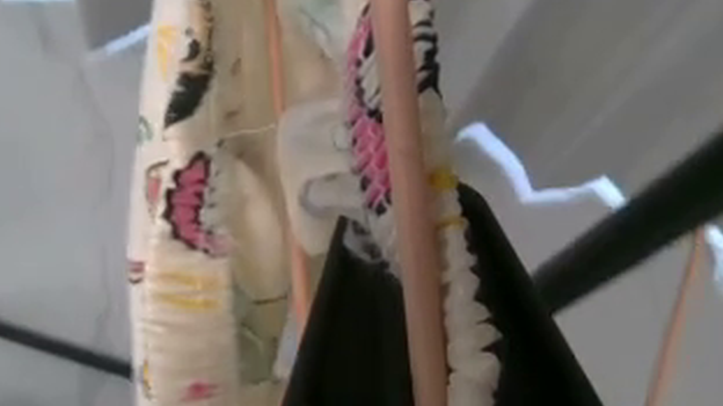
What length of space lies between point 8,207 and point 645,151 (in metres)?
0.99

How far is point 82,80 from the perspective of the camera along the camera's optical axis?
1.23m

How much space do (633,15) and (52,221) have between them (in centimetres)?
86.9

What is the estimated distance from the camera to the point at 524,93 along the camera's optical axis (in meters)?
1.16

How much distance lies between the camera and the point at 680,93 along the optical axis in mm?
1048

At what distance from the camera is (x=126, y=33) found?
126.8cm

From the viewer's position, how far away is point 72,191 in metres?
1.16

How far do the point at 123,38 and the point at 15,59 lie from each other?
0.581 ft

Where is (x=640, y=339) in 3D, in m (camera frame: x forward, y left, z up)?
(1.278, -0.470, -0.230)

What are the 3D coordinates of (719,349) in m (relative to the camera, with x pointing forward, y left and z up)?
(1.297, -0.612, -0.250)

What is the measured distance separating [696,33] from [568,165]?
364 mm

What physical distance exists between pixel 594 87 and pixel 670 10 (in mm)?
182

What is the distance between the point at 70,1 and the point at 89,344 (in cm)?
59.2

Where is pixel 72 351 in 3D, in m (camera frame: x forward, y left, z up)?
(1.065, 0.413, -0.211)

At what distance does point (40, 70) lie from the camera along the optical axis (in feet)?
4.01

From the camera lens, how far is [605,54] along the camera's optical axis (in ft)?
3.36

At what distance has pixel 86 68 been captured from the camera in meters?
1.24

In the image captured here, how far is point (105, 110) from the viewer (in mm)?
1221
